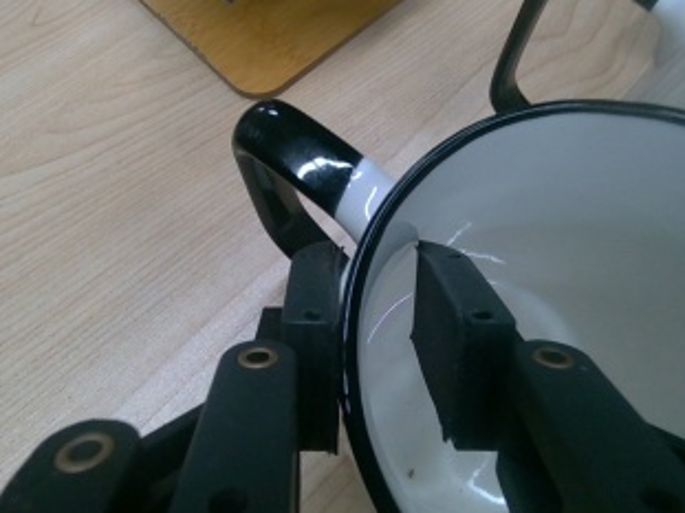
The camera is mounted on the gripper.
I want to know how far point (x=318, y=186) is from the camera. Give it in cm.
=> Roughly 8.3 centimetres from the viewpoint.
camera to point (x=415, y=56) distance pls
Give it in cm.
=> Somewhere near 20.4 centimetres.
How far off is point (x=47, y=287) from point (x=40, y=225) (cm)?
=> approx 2.4 centimetres
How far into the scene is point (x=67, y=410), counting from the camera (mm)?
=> I'd estimate 153 millimetres.
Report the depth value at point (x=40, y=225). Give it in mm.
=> Looks like 172 millimetres.
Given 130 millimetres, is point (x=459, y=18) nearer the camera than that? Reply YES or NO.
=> NO.
